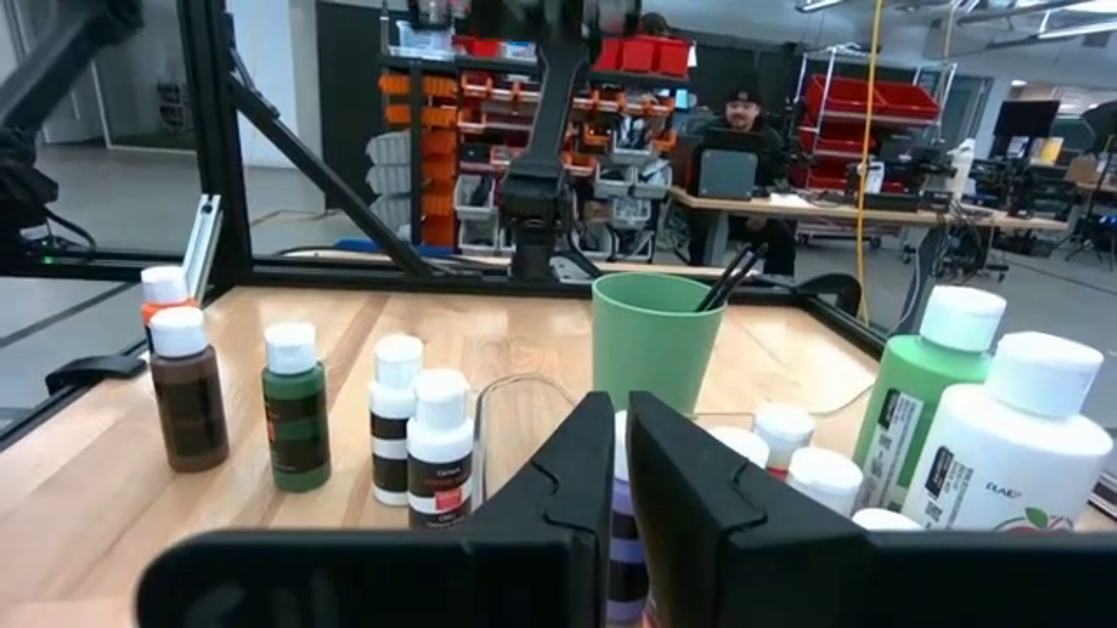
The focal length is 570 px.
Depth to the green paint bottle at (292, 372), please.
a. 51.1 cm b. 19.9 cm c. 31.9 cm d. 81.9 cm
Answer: c
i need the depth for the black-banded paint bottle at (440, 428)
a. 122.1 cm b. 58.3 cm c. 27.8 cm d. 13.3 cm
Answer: c
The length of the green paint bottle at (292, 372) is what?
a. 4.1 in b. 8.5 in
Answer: a
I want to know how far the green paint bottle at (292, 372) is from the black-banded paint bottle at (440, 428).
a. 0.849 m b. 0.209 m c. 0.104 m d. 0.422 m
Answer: c
